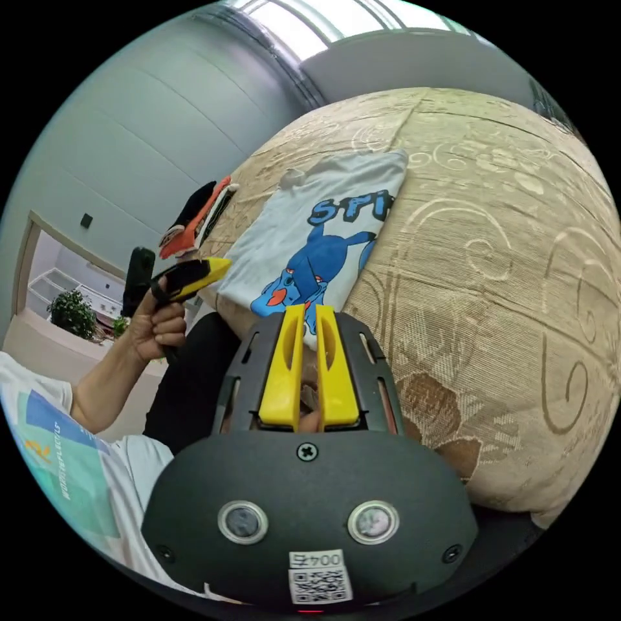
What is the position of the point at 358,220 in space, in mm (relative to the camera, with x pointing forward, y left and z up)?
(349, -98, 207)

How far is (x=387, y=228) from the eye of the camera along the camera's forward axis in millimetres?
334

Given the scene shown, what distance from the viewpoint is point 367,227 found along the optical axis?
33.2 centimetres

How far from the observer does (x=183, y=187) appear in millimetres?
1438

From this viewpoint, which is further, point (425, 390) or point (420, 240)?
point (420, 240)

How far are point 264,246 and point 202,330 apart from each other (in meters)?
0.30

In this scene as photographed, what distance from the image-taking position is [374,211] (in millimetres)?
337

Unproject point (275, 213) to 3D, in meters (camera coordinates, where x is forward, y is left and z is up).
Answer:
(0.517, 0.118, 0.331)

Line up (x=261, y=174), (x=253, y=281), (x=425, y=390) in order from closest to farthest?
(x=425, y=390), (x=253, y=281), (x=261, y=174)

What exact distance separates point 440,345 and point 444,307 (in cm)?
6.0

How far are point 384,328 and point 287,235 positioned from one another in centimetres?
34.6

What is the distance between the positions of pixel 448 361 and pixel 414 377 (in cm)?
5.3

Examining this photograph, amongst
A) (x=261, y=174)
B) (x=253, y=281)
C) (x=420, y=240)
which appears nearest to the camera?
(x=420, y=240)

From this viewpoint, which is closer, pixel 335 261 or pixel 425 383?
pixel 425 383

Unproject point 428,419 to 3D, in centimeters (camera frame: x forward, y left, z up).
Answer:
(19.4, -15.7, -13.9)

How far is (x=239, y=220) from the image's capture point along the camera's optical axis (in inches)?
26.25

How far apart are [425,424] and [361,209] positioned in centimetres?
42.2

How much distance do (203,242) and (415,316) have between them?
41.01 inches

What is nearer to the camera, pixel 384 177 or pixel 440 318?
pixel 440 318

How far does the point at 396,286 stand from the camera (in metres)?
0.29

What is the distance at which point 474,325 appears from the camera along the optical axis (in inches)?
7.91

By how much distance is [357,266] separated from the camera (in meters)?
0.32

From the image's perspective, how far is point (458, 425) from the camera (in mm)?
163
